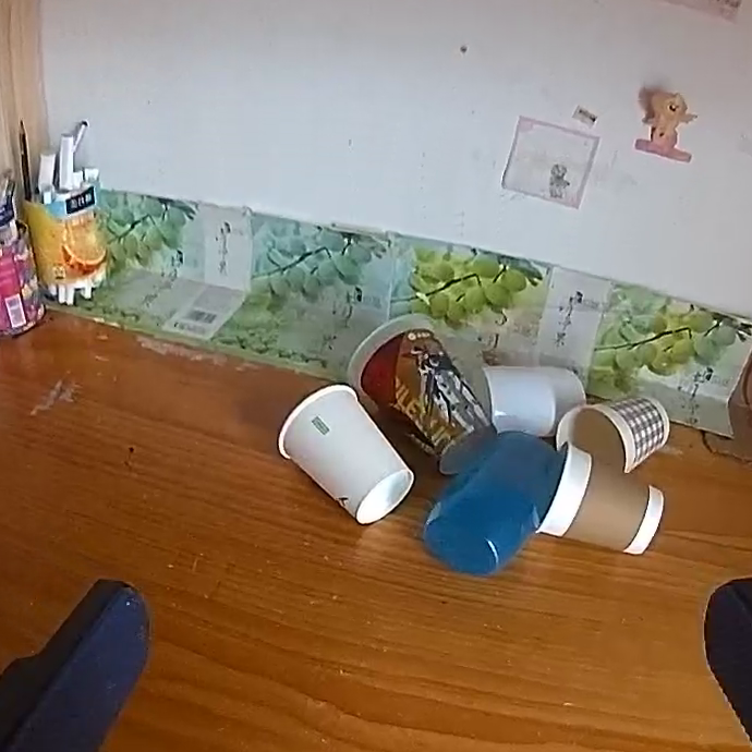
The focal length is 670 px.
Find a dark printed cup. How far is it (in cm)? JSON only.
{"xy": [422, 387], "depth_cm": 52.2}
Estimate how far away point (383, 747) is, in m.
0.356
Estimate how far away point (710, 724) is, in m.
0.380
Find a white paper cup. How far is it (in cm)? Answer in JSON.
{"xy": [346, 452], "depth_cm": 47.1}
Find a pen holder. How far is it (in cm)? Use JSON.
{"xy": [19, 268], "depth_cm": 58.6}
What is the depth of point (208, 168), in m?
0.638
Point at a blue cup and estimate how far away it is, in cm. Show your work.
Location: (490, 501)
Edge pixels: (457, 572), (528, 433)
Span in pixels = √((528 − 457)² + (572 − 433)²) = 156 px
Actual span ≈ 11.5 cm
Depth = focal length × actual span ÷ span in pixels = 670 × 11.5 ÷ 156 = 49.4 cm
